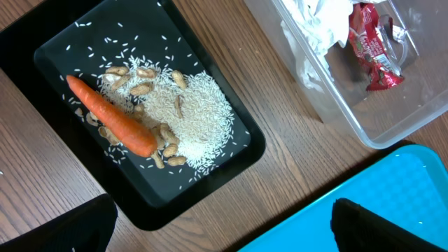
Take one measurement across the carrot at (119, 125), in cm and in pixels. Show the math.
Physical size ≈ 12.2 cm
Edge pixels: (71, 90), (153, 150)
Size in pixels = sqrt((153 - 71)^2 + (150 - 90)^2) = 102 px
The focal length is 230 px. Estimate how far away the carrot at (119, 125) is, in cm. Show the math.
Distance from the camera = focal length * physical size / size in pixels = 230 * 12.2 / 102 = 27.5 cm
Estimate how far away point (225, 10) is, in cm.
28.3
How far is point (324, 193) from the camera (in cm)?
32.5
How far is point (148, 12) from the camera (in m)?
0.28
